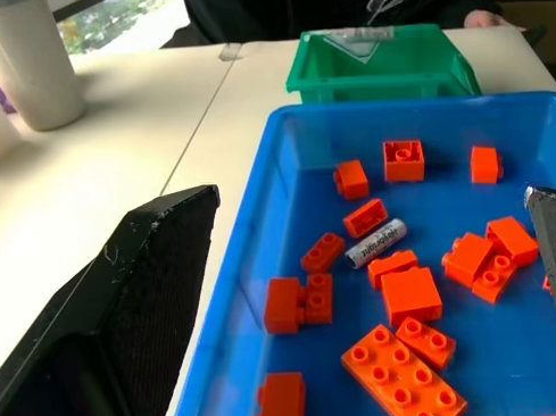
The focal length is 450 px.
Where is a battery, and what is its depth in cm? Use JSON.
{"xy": [373, 244], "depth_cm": 28.7}
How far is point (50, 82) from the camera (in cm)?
47.4
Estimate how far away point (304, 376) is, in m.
0.236
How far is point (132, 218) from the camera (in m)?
0.074
